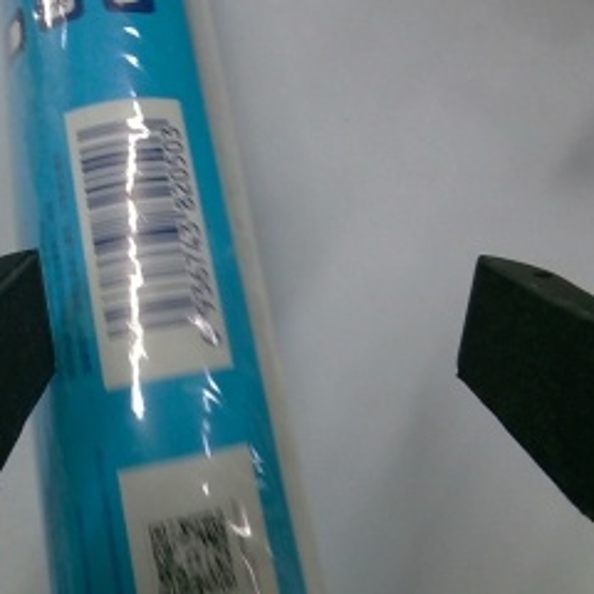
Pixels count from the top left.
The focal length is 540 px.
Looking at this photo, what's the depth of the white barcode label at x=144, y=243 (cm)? 10.7 cm
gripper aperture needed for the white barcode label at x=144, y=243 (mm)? 24 mm
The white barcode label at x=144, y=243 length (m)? 0.059 m
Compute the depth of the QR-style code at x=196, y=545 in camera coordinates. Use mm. 97 mm
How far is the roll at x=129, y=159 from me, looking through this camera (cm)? 11.1 cm
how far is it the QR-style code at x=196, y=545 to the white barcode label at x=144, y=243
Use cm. 5.8 cm
